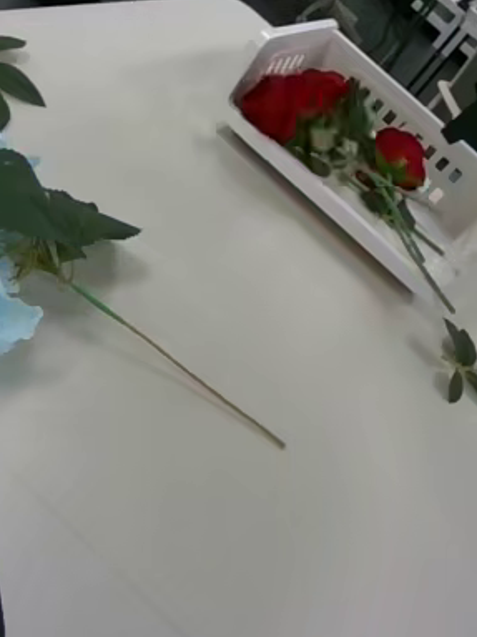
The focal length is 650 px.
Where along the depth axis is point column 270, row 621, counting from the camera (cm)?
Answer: 41.6 centimetres, roughly.
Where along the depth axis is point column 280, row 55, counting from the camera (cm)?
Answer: 76.5 centimetres, roughly.
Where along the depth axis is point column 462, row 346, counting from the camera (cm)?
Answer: 72.5 centimetres, roughly.
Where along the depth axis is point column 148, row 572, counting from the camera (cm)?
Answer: 39.5 centimetres, roughly.
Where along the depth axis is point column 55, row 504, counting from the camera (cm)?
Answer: 39.1 centimetres, roughly.
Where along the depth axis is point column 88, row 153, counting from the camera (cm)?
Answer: 59.9 centimetres, roughly.
